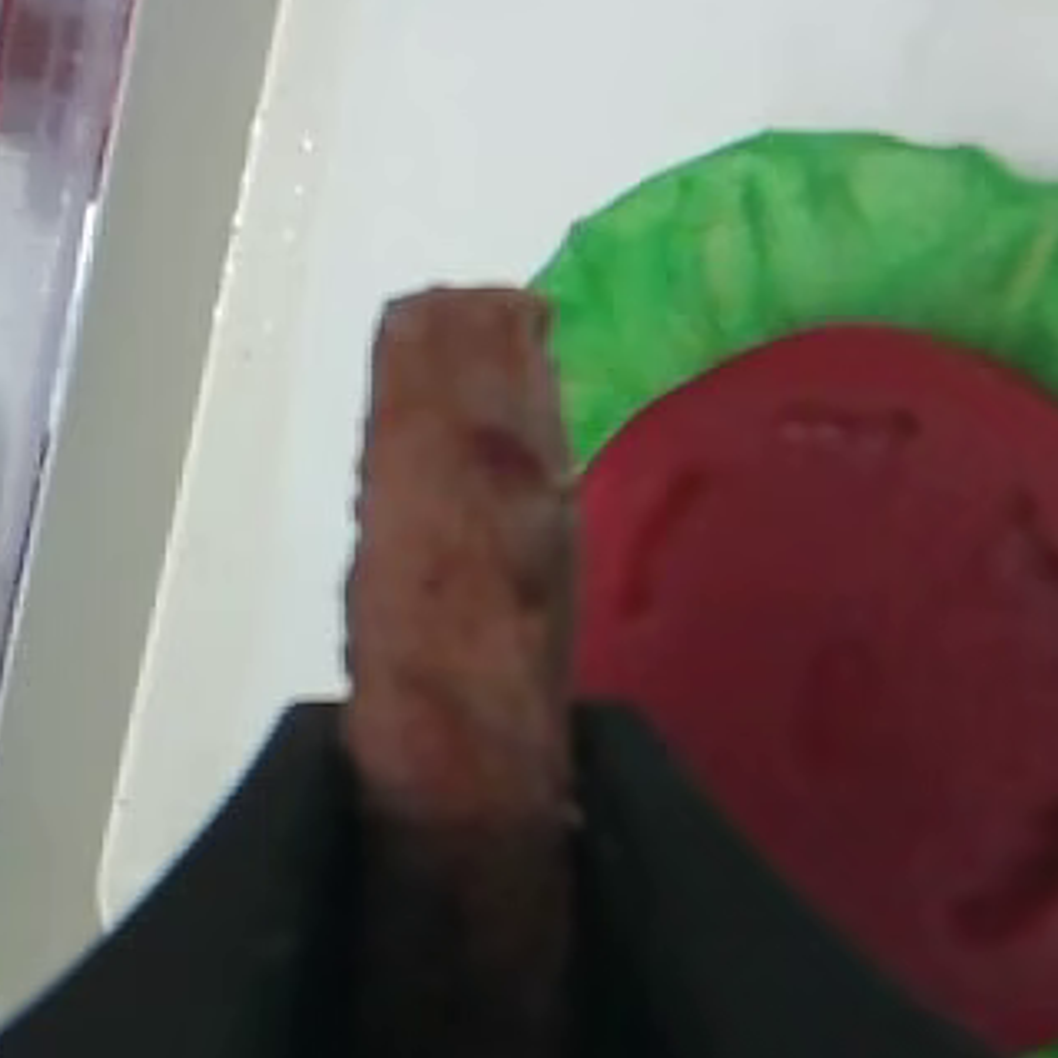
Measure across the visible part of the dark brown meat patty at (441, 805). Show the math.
Actual size ≈ 1.3 cm
Edges: (362, 805), (574, 806)
Size in pixels = √((574 - 362)² + (806 - 805)²) = 212 px
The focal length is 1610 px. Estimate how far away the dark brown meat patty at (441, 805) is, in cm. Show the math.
Depth = focal length · actual size / size in pixels = 1610 · 1.3 / 212 = 9.9 cm
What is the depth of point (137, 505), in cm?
27.8
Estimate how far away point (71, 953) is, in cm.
29.5
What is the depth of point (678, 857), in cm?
9.3
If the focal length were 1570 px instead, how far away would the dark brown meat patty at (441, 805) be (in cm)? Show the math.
Depth = focal length · actual size / size in pixels = 1570 · 1.3 / 212 = 9.6 cm
